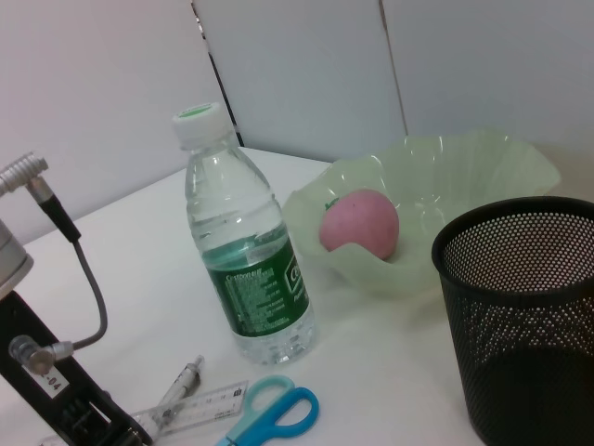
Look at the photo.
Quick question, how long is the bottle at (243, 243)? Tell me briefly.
Around 17.8 cm long.

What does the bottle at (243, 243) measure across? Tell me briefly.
Probably around 5.7 cm.

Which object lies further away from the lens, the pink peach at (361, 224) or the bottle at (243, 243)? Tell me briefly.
That would be the pink peach.

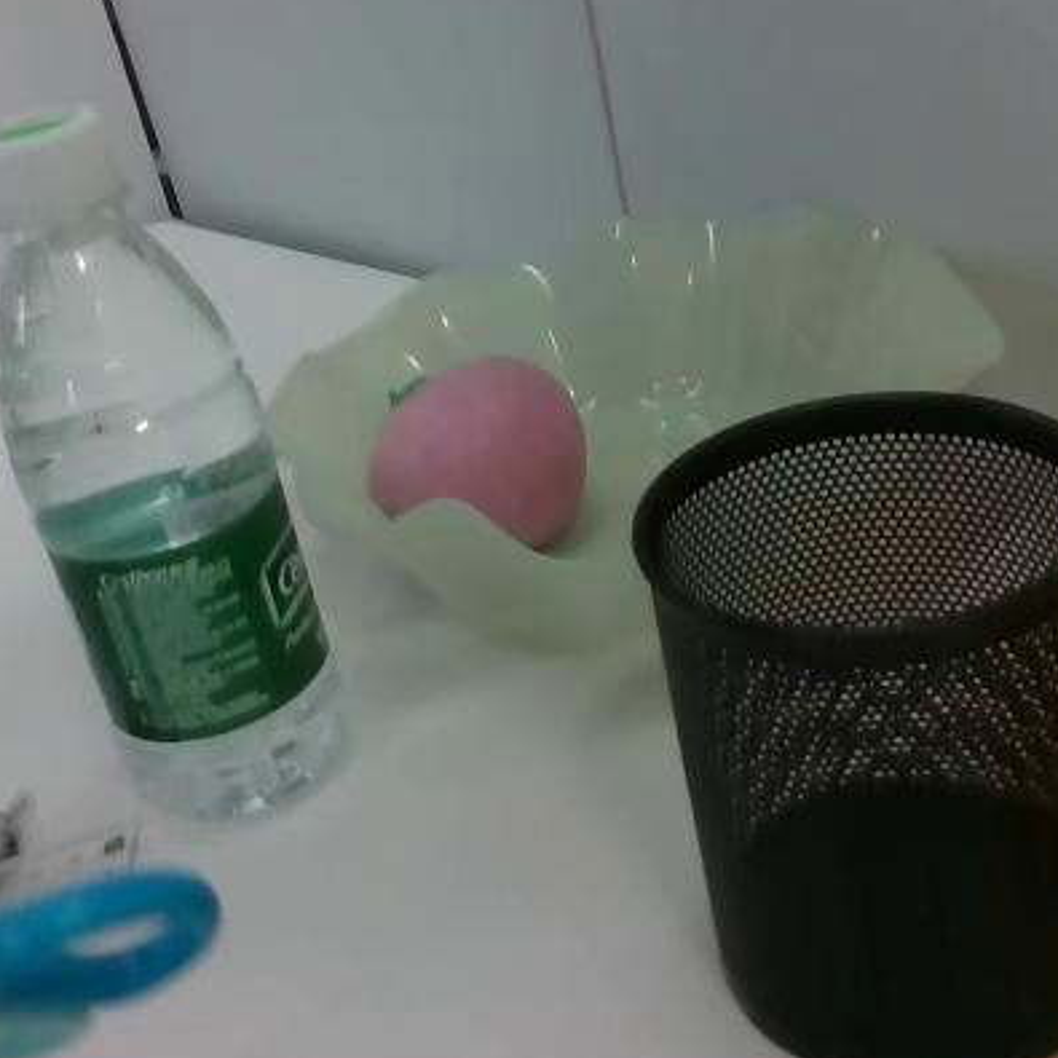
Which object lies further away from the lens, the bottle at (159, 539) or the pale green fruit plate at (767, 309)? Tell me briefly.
That would be the pale green fruit plate.

